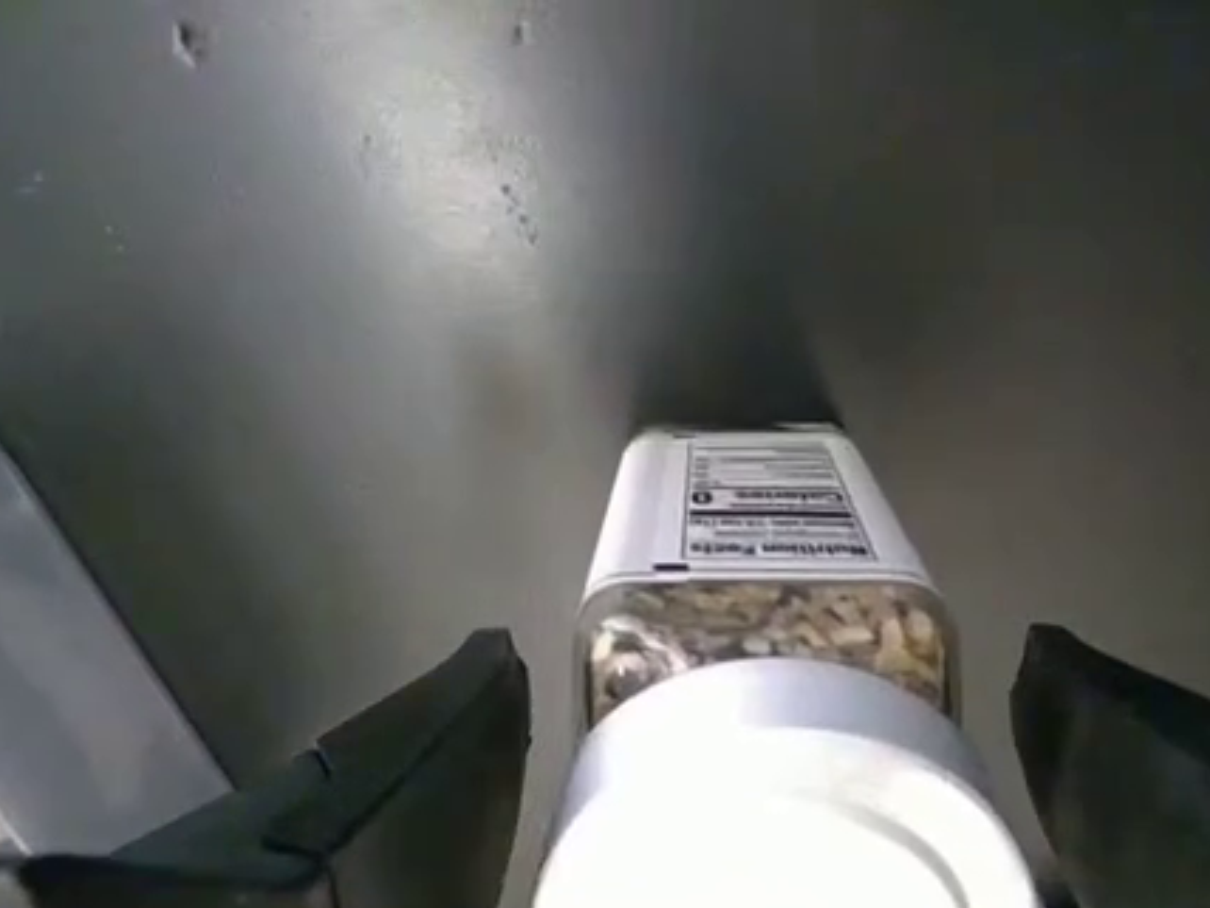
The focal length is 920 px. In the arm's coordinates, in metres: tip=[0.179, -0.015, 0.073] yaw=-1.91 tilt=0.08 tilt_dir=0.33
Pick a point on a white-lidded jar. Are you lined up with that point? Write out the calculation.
White-lidded jar: at (764, 765)
Spot straight below the gripper: (768, 685)
Error right in the image ≈ -0.001 m
Error up in the image ≈ 0.007 m, ignoring height (the point only appears below the landing spot because of the viewpoint)
Image right, in the arm's axes = (cos(yaw), sin(yaw)) = (cos(-1.91), sin(-1.91)) = (-0.333, -0.943)
Image up, in the arm's axes = (-sin(yaw), cos(yaw)) = (0.943, -0.333)
Move = error right * image right + error up * image up = -0.001 * (-0.333, -0.943) + 0.007 * (0.943, -0.333) = (0.007, -0.001) m
Target = tip + move = (0.179, -0.015) + (0.007, -0.001) = (0.186, -0.016) m
Length of the move = sqrt(0.007^2 + (-0.001)^2) = 0.007 m
Lined up (within 0.02 m)? 0.007 < 0.02, so yes
